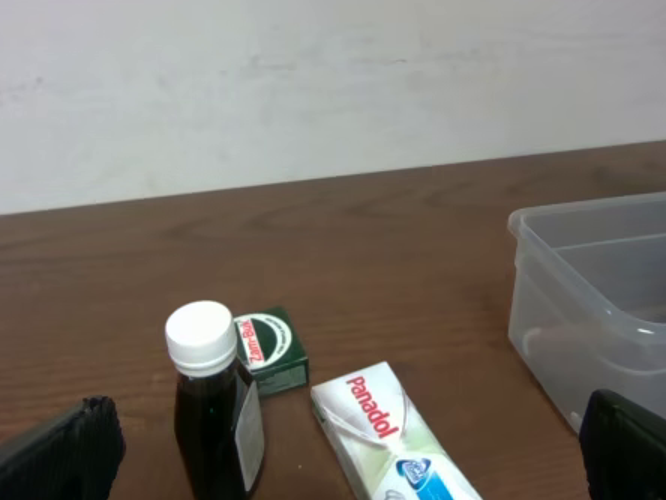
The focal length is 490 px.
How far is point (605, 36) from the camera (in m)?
0.62
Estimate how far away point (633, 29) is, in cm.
62.7
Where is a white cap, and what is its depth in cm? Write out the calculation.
Pixel: (201, 332)
Edges: (194, 302), (208, 374)
Size in pixels = sqrt((208 - 194)^2 + (374 - 302)^2) = 73 px
True size: about 3.2 cm
Depth = focal length * true size / size in pixels = 490 * 3.2 / 73 = 21.5 cm
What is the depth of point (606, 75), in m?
0.65
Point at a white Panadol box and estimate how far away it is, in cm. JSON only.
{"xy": [404, 476], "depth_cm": 23.3}
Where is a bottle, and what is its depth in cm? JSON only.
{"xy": [218, 425], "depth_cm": 22.0}
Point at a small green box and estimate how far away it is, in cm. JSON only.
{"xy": [270, 347], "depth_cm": 32.1}
